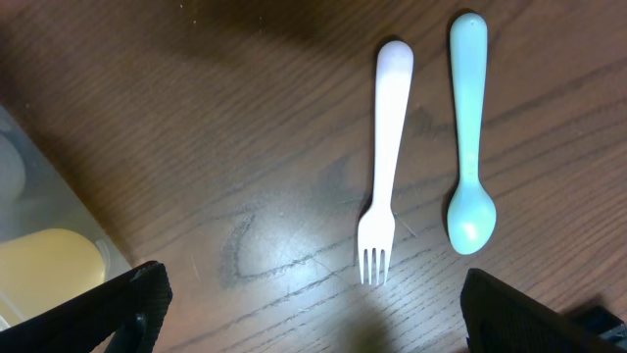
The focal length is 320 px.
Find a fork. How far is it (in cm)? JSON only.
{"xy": [395, 59], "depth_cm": 18.9}
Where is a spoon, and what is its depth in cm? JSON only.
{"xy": [471, 217], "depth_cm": 21.1}
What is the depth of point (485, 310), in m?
0.079
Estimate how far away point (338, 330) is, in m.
0.245
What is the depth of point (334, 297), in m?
0.238
